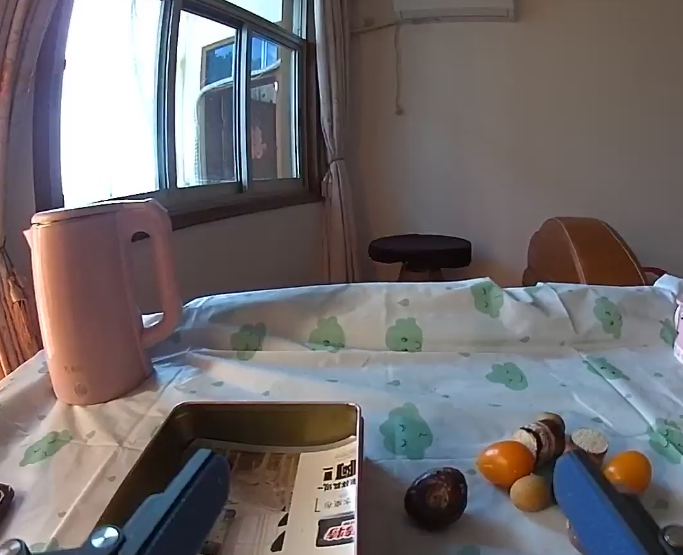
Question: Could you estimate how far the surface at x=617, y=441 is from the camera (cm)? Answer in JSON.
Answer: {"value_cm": 24.9}

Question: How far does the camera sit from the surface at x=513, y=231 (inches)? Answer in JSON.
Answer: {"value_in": 94.2}

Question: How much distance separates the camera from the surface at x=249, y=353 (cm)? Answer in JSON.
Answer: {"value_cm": 44.7}

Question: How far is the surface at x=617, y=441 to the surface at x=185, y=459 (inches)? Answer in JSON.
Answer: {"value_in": 14.2}

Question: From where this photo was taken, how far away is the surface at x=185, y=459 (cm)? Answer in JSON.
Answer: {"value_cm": 27.3}

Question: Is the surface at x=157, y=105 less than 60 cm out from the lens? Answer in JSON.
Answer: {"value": false}

